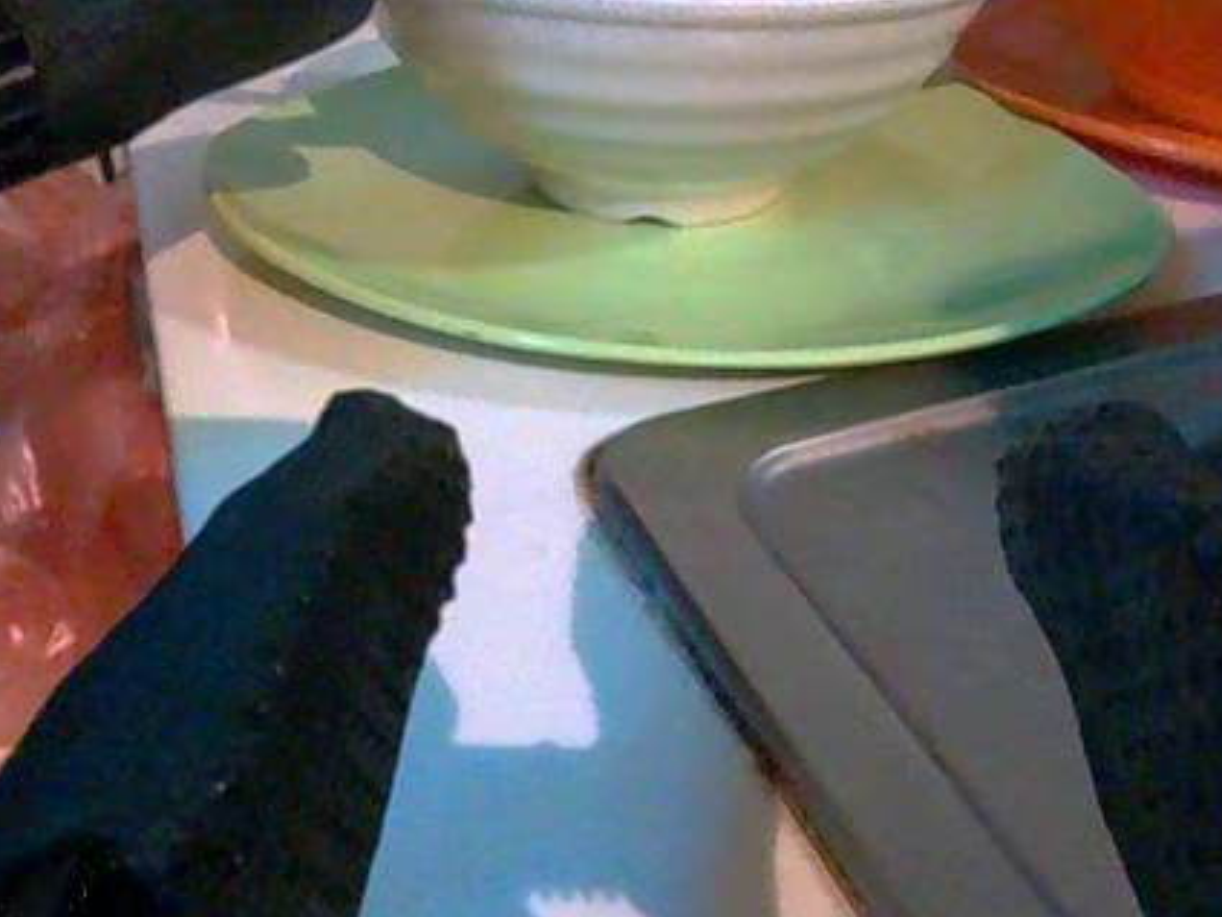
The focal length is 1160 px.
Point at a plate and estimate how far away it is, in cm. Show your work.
Position in the image: (966, 229)
Edge pixels: (213, 205), (1169, 239)
Apparent size = sqrt((1169 - 213)^2 + (239 - 205)^2) = 957 px
True size ≈ 21.6 cm
Distance = focal length * true size / apparent size = 1160 * 21.6 / 957 = 26.2 cm
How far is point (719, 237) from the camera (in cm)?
27.2
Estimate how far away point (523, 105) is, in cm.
24.0
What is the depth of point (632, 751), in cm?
15.0
